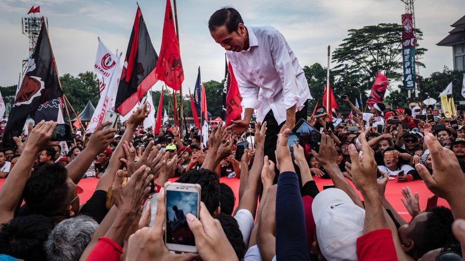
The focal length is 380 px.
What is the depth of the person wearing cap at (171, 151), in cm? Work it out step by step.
Edge pixels: (171, 143), (171, 158)
Real size ≈ 30.7 cm
Apparent size = 158 - 143 = 15 px
Depth = focal length × real size / apparent size = 380 × 30.7 / 15 = 777.7 cm
